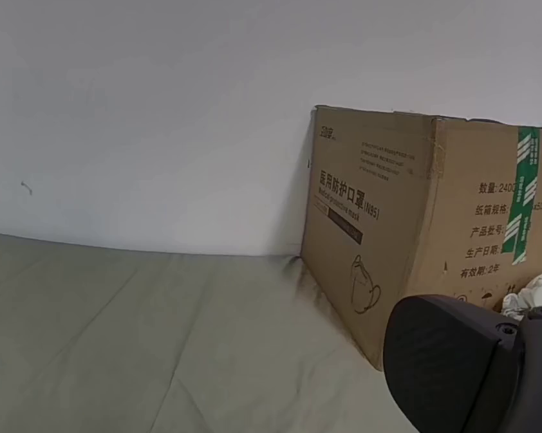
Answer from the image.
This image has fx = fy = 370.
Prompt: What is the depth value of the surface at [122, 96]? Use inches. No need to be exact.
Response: 39 in

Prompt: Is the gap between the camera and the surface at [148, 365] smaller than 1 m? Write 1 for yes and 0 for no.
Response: 1

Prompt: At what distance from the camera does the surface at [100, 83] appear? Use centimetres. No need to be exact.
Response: 97 cm

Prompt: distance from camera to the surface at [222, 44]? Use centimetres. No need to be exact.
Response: 101 cm

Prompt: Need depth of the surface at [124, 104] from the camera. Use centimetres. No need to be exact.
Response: 100 cm

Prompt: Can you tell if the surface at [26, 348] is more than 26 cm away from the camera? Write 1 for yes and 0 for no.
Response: 1

